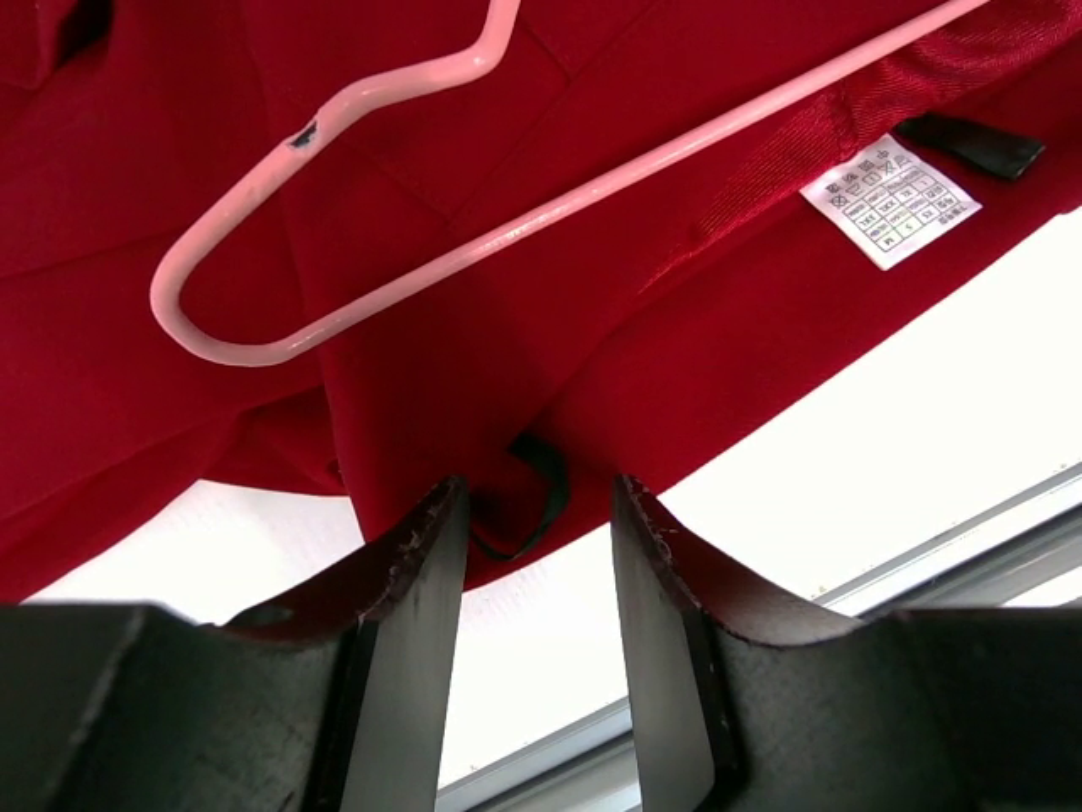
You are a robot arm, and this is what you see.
To grasp the white care label, what opening width is needed? Report lengths in centimetres. Round it.
=> roughly 3 centimetres
How far does the camera sit from the cloth? Report lengths in centimetres. Round it.
=> roughly 16 centimetres
Compute the norm of the vector from the cloth at pixel column 639, row 334 to the white care label at pixel column 891, row 203. Report lengths in centimetres. Round it.
=> roughly 7 centimetres
